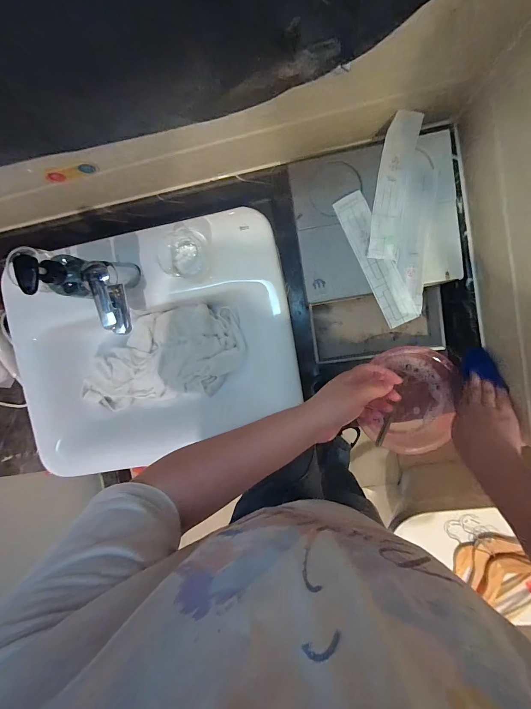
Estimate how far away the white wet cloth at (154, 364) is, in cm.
64.7
